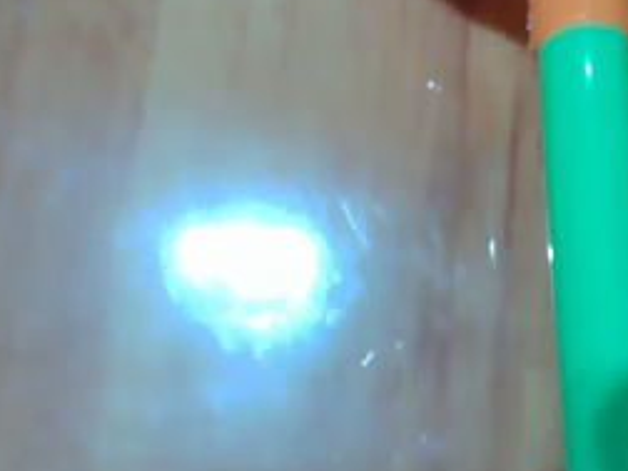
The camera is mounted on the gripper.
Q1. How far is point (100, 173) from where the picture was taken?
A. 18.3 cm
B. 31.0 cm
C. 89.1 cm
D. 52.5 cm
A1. B

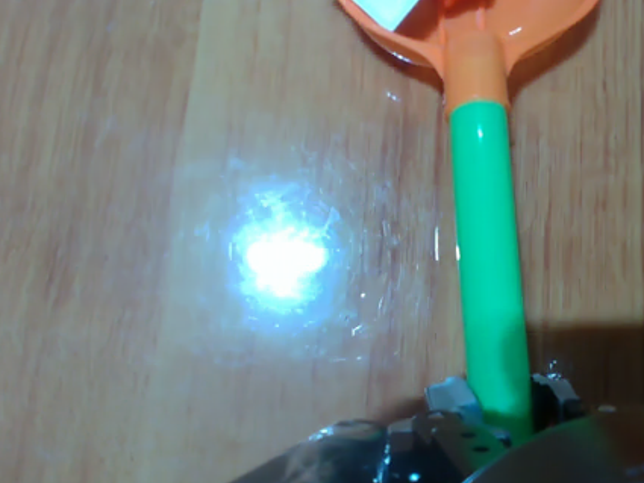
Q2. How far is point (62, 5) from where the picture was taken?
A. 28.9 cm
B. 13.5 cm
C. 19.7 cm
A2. A

